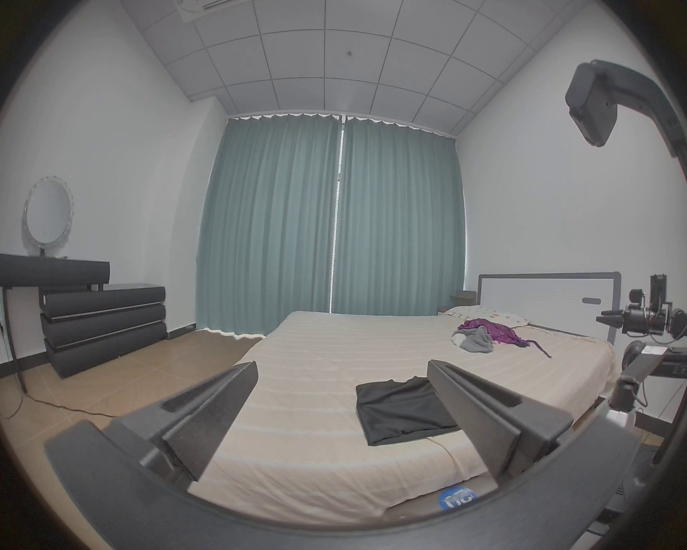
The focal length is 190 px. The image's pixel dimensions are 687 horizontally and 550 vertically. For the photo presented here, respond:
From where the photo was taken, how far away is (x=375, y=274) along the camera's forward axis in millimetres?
2036

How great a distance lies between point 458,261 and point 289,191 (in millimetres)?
2226

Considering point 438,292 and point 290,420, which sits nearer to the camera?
point 290,420

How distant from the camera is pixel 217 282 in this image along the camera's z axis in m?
1.90

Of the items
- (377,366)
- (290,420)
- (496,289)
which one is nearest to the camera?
(290,420)

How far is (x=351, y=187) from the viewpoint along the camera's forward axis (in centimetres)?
200.5

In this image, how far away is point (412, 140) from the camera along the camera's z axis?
2073 mm

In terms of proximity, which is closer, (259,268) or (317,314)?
(317,314)

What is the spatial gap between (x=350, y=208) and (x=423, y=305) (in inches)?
55.15

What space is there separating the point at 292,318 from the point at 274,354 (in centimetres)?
70.7

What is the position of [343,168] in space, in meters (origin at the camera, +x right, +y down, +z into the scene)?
(0.010, -1.263, 1.998)

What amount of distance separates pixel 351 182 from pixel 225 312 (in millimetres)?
2091

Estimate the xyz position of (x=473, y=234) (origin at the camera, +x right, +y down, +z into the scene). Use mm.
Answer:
(1601, -504, 1958)

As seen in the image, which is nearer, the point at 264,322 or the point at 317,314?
the point at 317,314

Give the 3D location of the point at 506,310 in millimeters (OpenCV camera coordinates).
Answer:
(1553, 331, 1383)

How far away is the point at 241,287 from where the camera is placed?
6.319ft

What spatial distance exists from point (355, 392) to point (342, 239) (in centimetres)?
169.1

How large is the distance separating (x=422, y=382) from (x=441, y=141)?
117.83 inches

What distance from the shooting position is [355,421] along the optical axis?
1.184 ft

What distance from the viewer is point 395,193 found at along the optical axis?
2046mm

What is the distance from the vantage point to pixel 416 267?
2070mm

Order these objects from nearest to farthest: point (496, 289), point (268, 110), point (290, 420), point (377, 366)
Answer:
point (290, 420), point (377, 366), point (496, 289), point (268, 110)

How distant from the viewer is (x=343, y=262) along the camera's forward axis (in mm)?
2008
